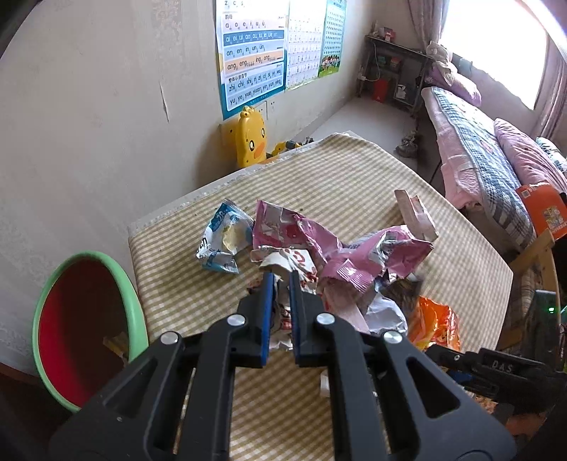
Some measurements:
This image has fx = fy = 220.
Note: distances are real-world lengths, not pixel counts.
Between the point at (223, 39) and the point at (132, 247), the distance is fifty-eight centimetres.
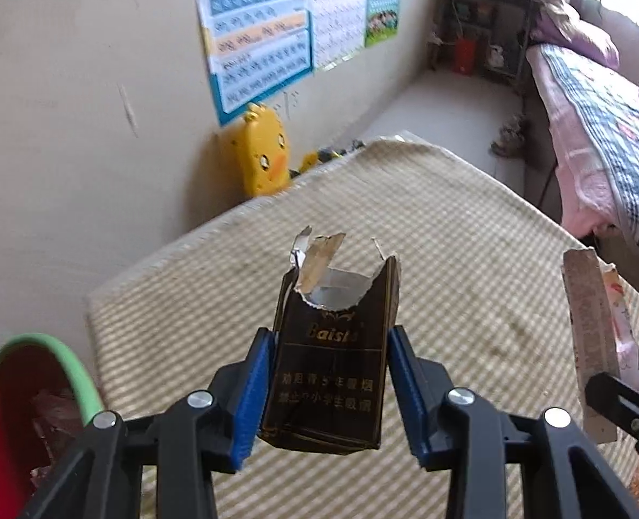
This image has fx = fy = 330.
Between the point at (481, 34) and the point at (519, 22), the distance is thirty-five centimetres.
